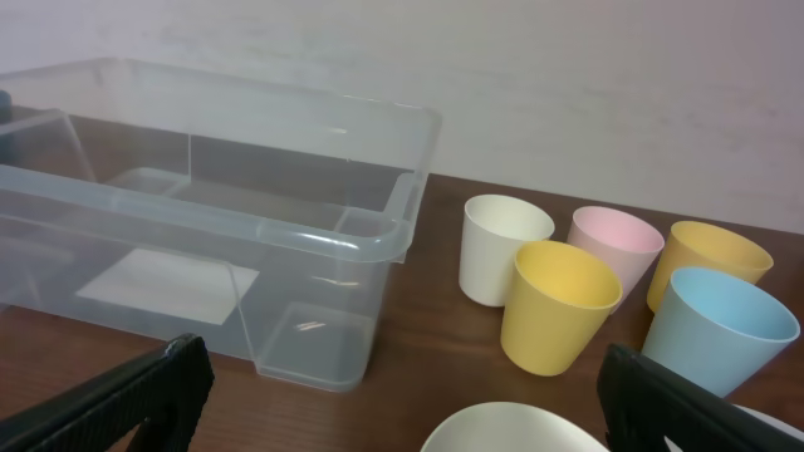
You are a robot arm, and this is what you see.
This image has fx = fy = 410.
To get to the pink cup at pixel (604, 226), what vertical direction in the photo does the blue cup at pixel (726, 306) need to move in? up
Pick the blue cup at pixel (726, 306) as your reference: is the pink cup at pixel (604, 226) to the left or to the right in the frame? left
